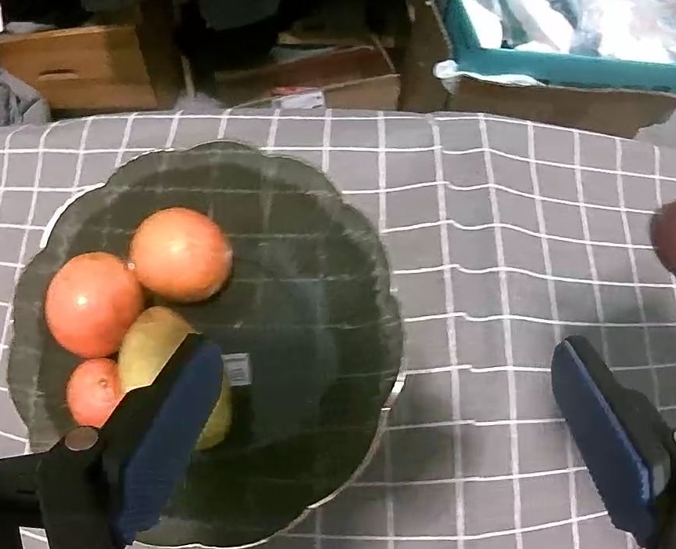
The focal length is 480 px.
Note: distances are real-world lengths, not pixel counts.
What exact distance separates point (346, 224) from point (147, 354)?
5.62 inches

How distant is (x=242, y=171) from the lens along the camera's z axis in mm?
317

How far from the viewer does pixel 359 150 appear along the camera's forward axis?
34.1 cm

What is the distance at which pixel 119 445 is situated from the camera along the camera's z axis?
0.07 metres

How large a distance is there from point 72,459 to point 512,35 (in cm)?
60.2

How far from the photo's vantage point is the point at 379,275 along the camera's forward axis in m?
0.30

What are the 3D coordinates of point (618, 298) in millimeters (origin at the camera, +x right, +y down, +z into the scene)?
(201, 23, 307)

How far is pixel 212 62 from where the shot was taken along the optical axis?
0.74 meters

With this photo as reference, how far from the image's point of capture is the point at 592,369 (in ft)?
0.30

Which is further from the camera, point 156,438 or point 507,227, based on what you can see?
point 507,227

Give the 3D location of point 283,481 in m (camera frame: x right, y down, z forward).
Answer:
(-0.033, 0.121, 0.262)

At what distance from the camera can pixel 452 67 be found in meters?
0.48

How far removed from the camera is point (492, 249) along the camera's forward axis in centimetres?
30.1

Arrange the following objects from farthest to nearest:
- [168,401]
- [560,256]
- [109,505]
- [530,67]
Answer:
[530,67] → [560,256] → [168,401] → [109,505]

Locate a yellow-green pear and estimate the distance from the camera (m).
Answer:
(149, 347), 0.236 m

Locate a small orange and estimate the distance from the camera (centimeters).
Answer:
(92,390), 24.6 centimeters

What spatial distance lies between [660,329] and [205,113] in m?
0.39

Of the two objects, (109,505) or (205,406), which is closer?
(109,505)

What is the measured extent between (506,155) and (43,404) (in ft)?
1.18
